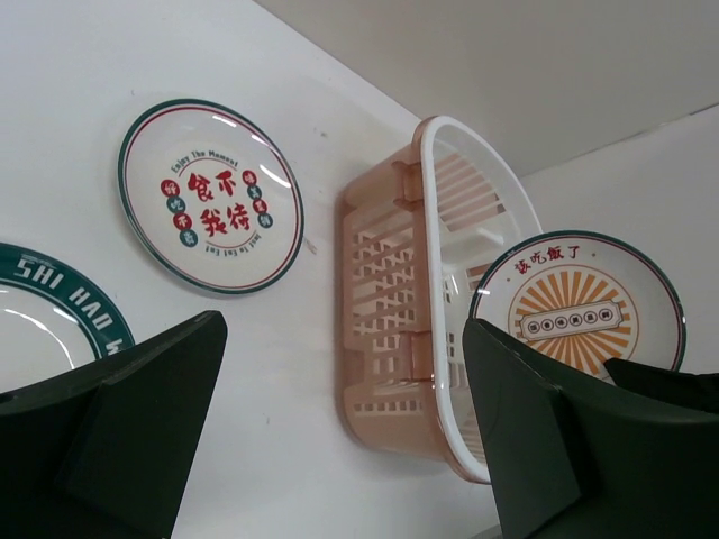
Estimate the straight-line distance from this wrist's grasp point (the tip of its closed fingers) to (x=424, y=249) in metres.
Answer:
0.29

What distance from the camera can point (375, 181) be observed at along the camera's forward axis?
0.51m

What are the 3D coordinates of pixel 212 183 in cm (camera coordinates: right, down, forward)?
(-15.0, -9.2, 45.1)

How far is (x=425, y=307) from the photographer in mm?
412

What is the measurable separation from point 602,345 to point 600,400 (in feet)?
1.33

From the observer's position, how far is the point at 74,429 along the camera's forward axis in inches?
2.89

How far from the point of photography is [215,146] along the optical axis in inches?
18.24

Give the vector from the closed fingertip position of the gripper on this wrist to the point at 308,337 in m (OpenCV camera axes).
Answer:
(-0.052, 0.055, 0.349)

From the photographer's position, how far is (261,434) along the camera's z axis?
0.43 meters

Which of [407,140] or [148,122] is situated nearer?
[148,122]

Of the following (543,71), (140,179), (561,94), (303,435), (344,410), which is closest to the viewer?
(140,179)

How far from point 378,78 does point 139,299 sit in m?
0.52

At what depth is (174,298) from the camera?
1.295ft

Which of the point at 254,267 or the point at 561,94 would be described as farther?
the point at 561,94

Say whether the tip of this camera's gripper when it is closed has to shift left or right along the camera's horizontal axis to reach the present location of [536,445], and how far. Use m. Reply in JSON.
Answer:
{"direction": "right", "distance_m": 0.042}

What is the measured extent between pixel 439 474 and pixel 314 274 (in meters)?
0.34

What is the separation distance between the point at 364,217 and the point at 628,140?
68.6 centimetres

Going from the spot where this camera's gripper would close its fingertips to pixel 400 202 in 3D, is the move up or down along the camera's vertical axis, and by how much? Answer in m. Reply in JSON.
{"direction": "up", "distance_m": 0.088}

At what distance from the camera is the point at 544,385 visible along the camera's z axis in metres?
0.09

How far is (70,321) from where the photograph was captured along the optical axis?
0.32 meters

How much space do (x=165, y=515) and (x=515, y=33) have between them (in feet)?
2.33

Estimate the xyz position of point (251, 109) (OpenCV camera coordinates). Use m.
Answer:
(-0.127, -0.192, 0.515)

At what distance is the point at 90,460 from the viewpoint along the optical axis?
0.08 meters

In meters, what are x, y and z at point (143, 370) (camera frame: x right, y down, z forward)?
(-0.047, 0.021, 0.096)

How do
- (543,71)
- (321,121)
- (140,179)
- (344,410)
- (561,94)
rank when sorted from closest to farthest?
(140,179), (344,410), (321,121), (543,71), (561,94)

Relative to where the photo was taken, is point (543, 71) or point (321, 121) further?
point (543, 71)

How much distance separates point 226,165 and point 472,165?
0.33 meters
